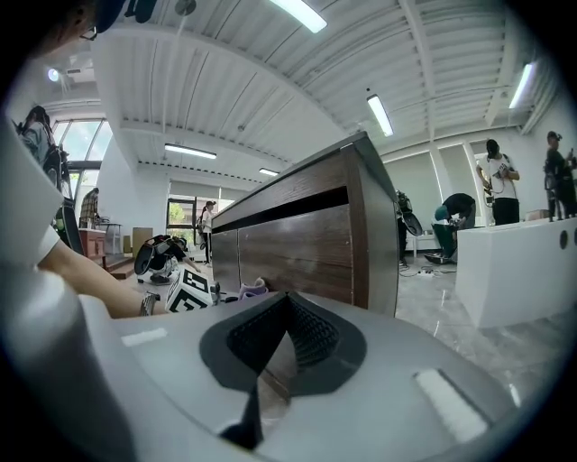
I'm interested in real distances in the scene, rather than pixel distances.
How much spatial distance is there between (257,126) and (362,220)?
10.354ft

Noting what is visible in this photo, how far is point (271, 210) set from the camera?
0.950 ft

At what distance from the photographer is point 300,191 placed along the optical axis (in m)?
0.220

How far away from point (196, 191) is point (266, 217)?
16.186 ft

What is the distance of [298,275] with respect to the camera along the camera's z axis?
224mm

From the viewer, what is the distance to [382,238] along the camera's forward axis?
218mm

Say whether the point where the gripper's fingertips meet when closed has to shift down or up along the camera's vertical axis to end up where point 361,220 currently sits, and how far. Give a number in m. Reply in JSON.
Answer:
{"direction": "up", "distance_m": 0.058}

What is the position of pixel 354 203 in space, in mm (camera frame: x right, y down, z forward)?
(79, -26, 154)

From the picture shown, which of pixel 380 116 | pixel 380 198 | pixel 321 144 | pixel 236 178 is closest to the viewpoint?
pixel 380 198

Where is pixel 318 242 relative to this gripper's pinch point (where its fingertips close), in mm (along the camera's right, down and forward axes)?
(50, -28, 88)

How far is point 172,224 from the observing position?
352.8 cm

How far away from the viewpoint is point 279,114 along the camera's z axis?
2.160 m

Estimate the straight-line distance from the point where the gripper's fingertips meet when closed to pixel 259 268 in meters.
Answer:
0.234

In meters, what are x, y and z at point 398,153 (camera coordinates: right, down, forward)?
(2.985, -1.957, 2.911)

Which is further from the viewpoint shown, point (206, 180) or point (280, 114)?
point (206, 180)

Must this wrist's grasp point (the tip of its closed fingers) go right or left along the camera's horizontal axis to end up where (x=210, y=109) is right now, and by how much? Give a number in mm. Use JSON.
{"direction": "left", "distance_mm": 1403}

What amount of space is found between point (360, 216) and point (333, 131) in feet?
11.061

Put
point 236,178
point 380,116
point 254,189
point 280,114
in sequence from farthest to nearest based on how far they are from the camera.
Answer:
1. point 236,178
2. point 280,114
3. point 380,116
4. point 254,189

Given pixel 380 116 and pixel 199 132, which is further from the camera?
pixel 199 132

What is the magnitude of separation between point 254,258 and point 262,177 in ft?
16.513

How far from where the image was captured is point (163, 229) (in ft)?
10.743

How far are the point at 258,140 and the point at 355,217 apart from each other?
11.403ft

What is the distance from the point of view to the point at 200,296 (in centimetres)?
17.6

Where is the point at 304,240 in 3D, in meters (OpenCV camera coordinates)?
(0.024, 0.025, 0.216)

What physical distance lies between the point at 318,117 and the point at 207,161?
10.689ft

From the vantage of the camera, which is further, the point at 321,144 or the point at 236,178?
the point at 236,178

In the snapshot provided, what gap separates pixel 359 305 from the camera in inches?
5.61
